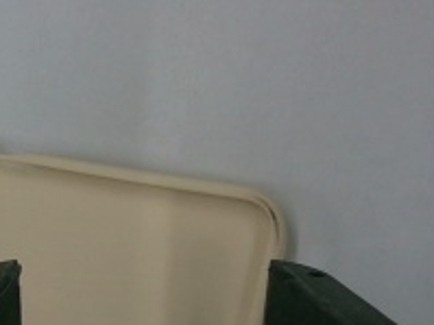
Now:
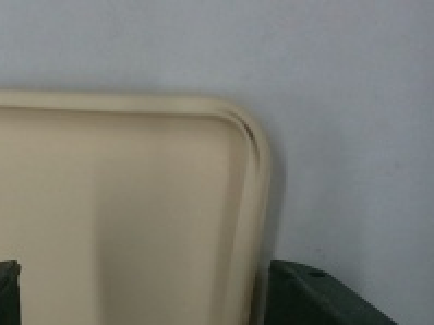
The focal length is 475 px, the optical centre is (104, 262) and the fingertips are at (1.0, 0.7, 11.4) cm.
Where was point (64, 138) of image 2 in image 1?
[125, 202]
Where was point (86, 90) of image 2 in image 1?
[146, 169]
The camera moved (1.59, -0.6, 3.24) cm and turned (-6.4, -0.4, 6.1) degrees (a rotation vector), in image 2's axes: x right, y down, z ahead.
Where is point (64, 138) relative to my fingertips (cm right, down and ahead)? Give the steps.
Match in image 1: (125, 202)
Lens distortion: small
Corrected for the turn = (125, 202) rotated by (6.4, 0.4, -6.1) degrees = (119, 145)
Shift in x = 119 − 64 = 55 px
Pixels from centre = 119 − 104 = 15 px
Depth = (focal length × move right − pixels from centre × move ahead) / shift = (475 × 1.59 − 15 × 3.24) / 55 = (755.25 − 48.6) / 55 = 706.65 / 55 = 12.8 cm
Right of the camera = (x − centre x) × depth / focal length = (64 − 104) × 12.8 / 475 = -1.1 cm
Down from the camera = (y − centre y) × depth / focal length = (138 − 262) × 12.8 / 475 = -3.3 cm
Offset = (right, down, depth) − fingertips = (-1.1, -3.3, 12.8) − (1.0, 0.7, 11.4) = (-2.1, -4.0, 1.4) cm
Between the fingers? no
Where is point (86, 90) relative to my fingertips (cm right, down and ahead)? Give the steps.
Match in image 1: (146, 169)
Lens distortion: small
Corrected for the turn = (146, 169) rotated by (6.4, 0.4, -6.1) degrees = (137, 108)
Shift in x = 137 − 86 = 51 px
Pixels from centre = 137 − 104 = 33 px
Depth = (focal length × move right − pixels from centre × move ahead) / shift = (475 × 1.59 − 33 × 3.24) / 51 = (755.25 − 106.92) / 51 = 648.33 / 51 = 12.7 cm
Right of the camera = (x − centre x) × depth / focal length = (86 − 104) × 12.7 / 475 = -0.5 cm
Down from the camera = (y − centre y) × depth / focal length = (90 − 262) × 12.7 / 475 = -4.6 cm
Offset = (right, down, depth) − fingertips = (-0.5, -4.6, 12.7) − (1.0, 0.7, 11.4) = (-1.5, -5.3, 1.3) cm
Between the fingers? no
